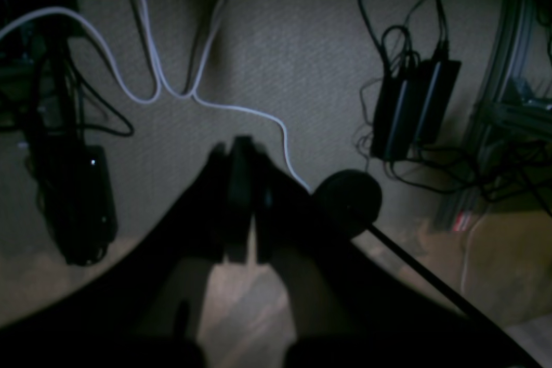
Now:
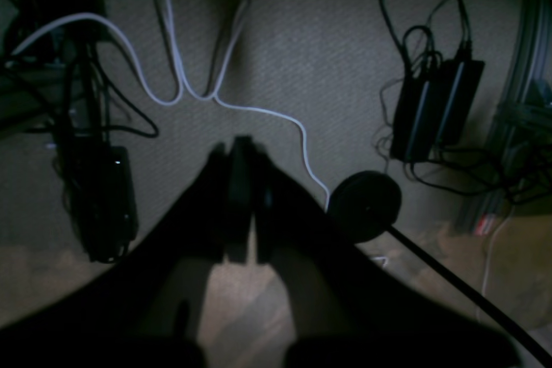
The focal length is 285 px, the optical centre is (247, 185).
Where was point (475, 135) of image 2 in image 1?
[452, 134]
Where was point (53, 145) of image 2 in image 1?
[25, 145]
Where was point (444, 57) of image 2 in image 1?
[421, 57]
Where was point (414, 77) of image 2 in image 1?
[392, 76]
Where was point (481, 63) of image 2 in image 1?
[458, 63]
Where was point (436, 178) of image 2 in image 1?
[415, 176]
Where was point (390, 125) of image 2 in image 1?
[370, 123]
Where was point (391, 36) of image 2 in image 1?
[370, 35]
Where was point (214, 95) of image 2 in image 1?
[193, 94]
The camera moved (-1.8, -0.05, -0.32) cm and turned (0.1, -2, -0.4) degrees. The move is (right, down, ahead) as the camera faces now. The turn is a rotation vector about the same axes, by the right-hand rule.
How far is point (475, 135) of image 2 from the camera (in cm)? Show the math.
Match in image 1: (452, 134)
Lens distortion: small
Without the rotation = (452, 134) rotated by (-0.1, 2, 0.4) degrees = (468, 135)
Disparity in x = 468 - 475 = -7 px, too small to triangulate
Depth ≈ 69.1 cm
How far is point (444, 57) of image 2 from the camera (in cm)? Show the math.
Match in image 1: (421, 57)
Lens distortion: small
Without the rotation = (421, 57) rotated by (-0.1, 2, 0.4) degrees = (436, 56)
Disparity in x = 436 - 444 = -8 px, too small to triangulate
Depth ≈ 59.0 cm
